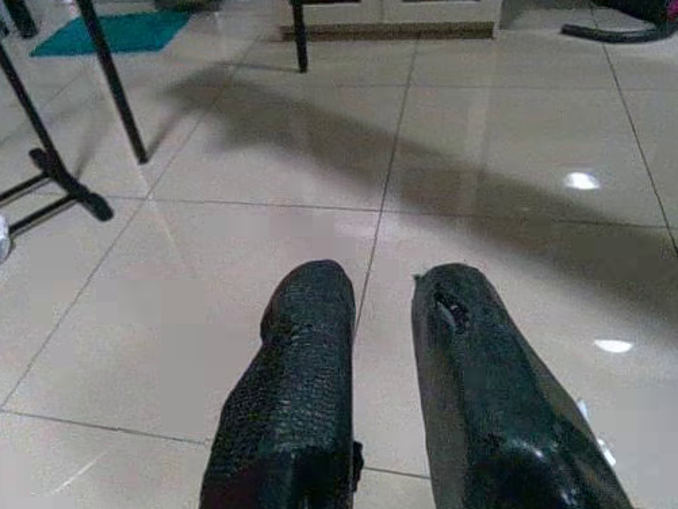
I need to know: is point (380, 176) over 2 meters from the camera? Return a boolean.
false

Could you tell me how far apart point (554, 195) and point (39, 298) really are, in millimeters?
Looks like 997 millimeters.

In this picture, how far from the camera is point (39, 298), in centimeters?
Roughly 99.1 centimeters from the viewpoint.

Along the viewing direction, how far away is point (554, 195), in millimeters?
1090 millimeters or so.

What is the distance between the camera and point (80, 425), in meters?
It's roughly 0.815 meters from the lens.

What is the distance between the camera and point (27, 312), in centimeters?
That's 97.0 centimeters.

